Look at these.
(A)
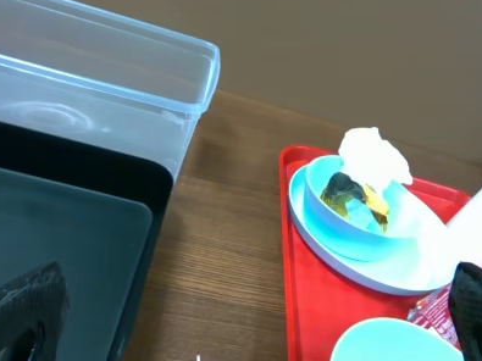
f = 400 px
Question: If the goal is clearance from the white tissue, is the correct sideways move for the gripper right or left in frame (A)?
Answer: Left.

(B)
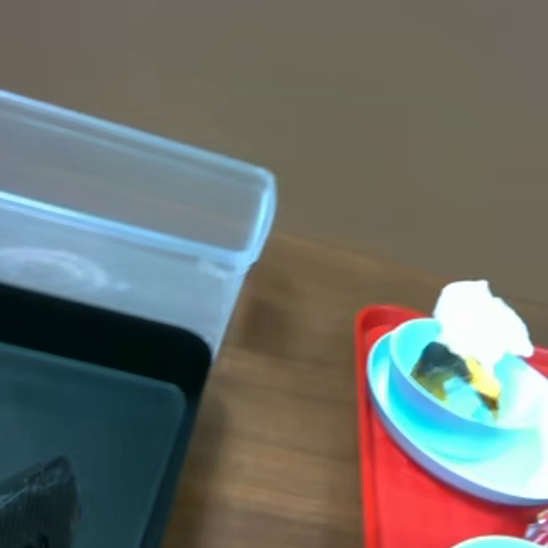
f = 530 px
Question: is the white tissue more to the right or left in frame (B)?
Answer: Right.

